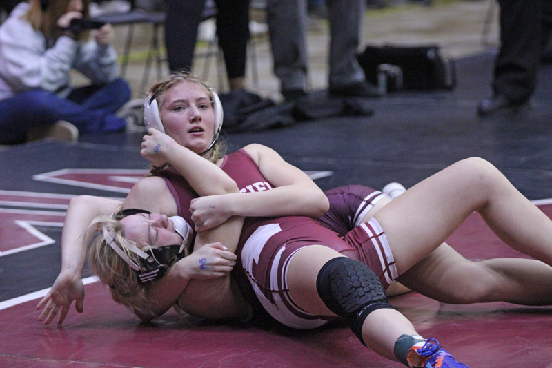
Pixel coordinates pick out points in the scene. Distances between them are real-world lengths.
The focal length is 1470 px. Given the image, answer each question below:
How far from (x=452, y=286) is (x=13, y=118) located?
253 inches

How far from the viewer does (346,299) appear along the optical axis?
128 inches

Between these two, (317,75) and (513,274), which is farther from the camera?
(317,75)

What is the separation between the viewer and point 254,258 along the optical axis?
384 centimetres

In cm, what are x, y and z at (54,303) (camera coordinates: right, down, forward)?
(-61, 33, 404)

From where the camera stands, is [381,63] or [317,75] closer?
[381,63]

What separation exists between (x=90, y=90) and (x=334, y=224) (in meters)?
6.86

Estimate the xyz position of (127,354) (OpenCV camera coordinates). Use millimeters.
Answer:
(-364, 419, 3625)

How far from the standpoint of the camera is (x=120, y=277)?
12.7 ft

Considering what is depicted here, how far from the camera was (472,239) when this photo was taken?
5.37 meters

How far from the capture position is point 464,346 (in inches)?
136

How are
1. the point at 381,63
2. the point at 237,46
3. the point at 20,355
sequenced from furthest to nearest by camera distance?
the point at 381,63 > the point at 237,46 > the point at 20,355

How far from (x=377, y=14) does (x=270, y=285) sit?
90.0ft

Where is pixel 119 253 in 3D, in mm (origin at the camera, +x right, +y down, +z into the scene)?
(-403, 177, 3785)

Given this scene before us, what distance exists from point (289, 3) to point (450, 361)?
857 centimetres

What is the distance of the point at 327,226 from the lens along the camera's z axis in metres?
4.37

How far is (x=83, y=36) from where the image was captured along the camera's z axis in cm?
1040

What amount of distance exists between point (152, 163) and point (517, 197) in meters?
1.06

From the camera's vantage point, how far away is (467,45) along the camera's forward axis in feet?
66.5

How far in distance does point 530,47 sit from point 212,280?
6.44 meters

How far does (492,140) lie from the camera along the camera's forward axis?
874 cm

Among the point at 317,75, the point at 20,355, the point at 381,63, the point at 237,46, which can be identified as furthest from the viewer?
the point at 317,75

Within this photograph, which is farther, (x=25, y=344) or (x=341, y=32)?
(x=341, y=32)
